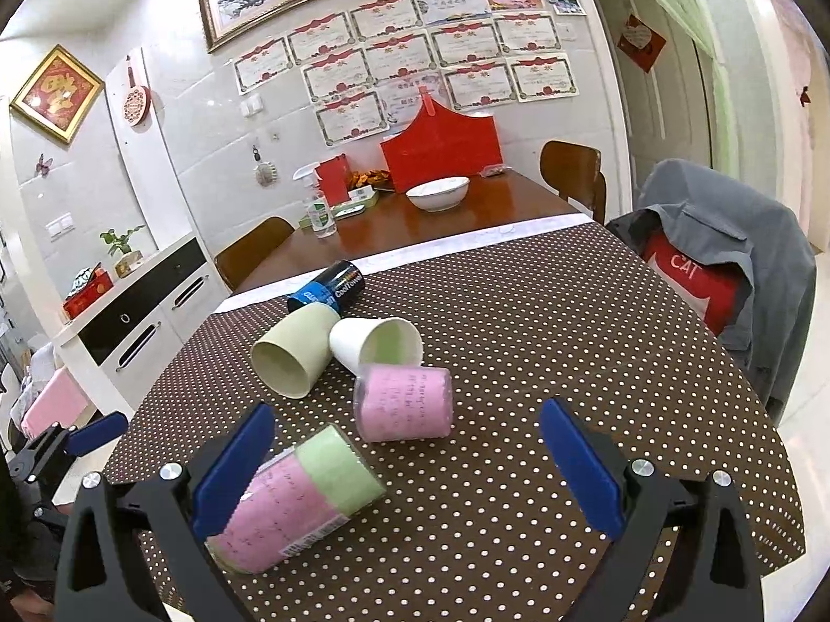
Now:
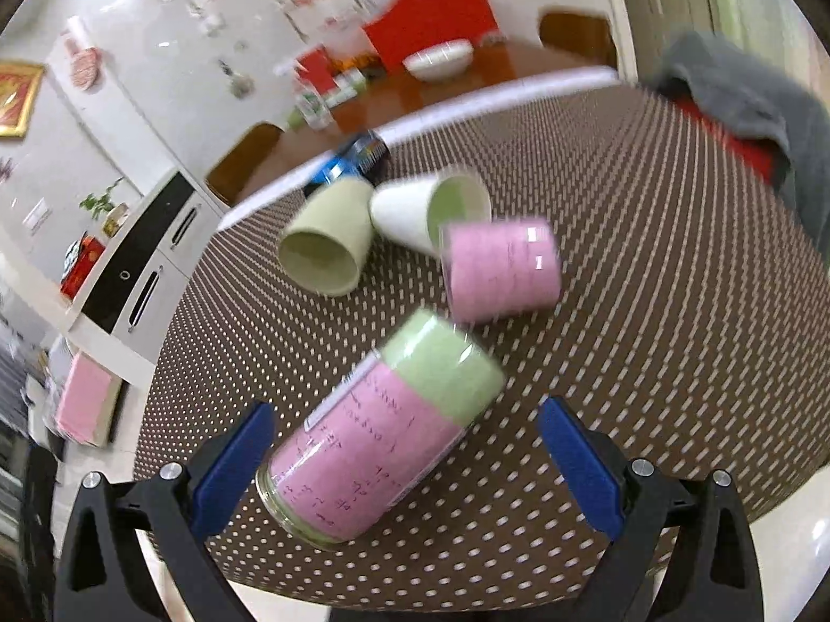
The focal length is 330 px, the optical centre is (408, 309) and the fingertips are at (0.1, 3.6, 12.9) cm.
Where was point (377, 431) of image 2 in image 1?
[278, 498]
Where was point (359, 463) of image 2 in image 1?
[262, 516]
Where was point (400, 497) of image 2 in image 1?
[292, 551]
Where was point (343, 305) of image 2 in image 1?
[295, 406]
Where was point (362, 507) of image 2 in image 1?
[260, 548]
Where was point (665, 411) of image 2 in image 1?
[525, 534]
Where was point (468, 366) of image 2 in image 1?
[355, 473]
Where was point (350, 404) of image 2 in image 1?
[265, 476]
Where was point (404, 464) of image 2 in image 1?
[294, 526]
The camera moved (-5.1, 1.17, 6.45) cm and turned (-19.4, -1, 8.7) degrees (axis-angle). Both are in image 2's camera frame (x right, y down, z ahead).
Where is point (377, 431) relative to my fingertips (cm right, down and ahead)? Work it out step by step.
In image 1: (278, 498)
Lens distortion: too large to triangulate
Estimated depth ~ 14.0 cm
Right of the camera ~ -1.4 cm
Down from the camera ~ 5.5 cm
From the fingertips = (right, down, depth) - fingertips = (-1.4, 5.5, 14.0) - (0.1, 3.6, 12.9) = (-1.5, 1.9, 1.1) cm
Between the fingers? no
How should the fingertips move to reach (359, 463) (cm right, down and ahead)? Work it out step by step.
In image 1: (262, 516)
Lens distortion: too large to triangulate
Estimated depth ~ 13.7 cm
Right of the camera ~ -2.2 cm
Down from the camera ~ 7.0 cm
From the fingertips = (right, down, depth) - fingertips = (-2.2, 7.0, 13.7) - (0.1, 3.6, 12.9) = (-2.3, 3.4, 0.8) cm
Between the fingers? no
